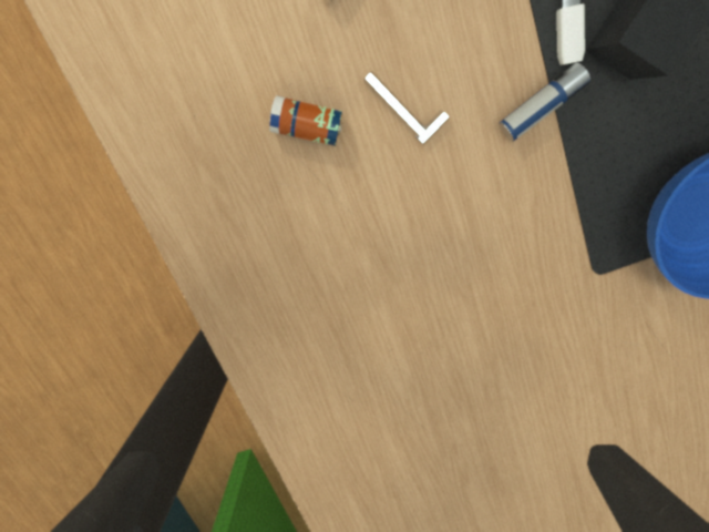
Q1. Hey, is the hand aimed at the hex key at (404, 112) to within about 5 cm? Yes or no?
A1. no

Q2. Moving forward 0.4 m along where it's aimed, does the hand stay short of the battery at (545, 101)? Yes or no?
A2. no

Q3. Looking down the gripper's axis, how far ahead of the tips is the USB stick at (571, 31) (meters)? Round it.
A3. around 0.26 m

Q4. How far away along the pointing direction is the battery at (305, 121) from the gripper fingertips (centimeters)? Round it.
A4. around 25 cm

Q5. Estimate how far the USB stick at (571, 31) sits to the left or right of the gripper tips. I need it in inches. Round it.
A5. 6 in to the right

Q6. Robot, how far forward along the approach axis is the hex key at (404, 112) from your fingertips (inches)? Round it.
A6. around 10 in

